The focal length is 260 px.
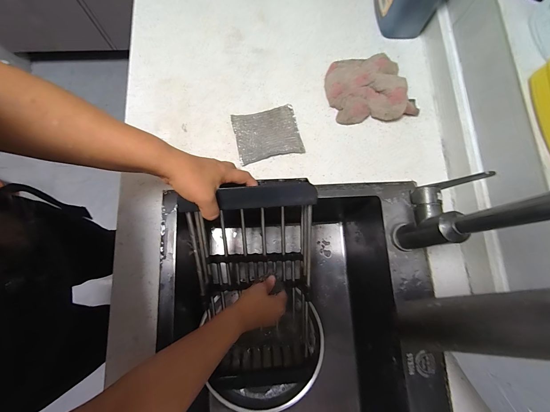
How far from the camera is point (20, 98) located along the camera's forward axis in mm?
241

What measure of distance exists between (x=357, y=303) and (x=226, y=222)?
0.37 meters

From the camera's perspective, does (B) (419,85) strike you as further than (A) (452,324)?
Yes

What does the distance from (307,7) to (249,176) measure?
14.99 inches

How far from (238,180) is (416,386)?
41.7cm

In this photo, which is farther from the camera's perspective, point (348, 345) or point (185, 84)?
point (348, 345)

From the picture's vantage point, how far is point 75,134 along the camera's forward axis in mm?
262

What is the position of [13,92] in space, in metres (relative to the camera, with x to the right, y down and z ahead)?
(-0.239, -0.104, 0.239)

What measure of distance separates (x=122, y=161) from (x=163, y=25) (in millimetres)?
353

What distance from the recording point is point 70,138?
0.26m

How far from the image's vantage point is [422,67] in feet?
1.68

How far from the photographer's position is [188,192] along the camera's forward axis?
317mm

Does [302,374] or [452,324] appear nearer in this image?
[452,324]

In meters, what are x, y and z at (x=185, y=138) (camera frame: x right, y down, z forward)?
(-0.155, -0.117, 0.454)

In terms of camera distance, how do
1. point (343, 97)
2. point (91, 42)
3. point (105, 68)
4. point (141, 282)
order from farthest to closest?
point (105, 68), point (91, 42), point (343, 97), point (141, 282)

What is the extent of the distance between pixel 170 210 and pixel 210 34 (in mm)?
339

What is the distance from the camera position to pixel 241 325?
15.15 inches

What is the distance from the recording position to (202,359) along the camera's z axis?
1.080 ft

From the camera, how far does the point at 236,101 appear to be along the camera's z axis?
47.2 centimetres

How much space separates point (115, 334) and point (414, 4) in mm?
717

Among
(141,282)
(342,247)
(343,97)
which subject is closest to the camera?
(141,282)

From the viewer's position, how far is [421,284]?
43.5 cm

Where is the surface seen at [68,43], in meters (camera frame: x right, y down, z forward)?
(-0.898, -0.707, 1.136)
